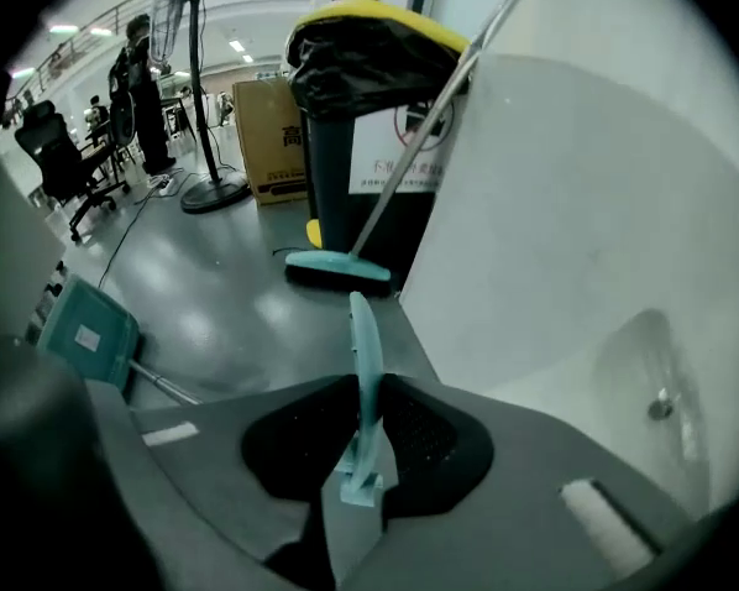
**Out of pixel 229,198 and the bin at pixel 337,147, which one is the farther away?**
pixel 229,198

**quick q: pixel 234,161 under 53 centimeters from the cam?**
no

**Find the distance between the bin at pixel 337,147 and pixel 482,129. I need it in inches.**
8.1

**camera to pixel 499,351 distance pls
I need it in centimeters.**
22.3

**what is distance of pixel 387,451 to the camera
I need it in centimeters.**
30.1

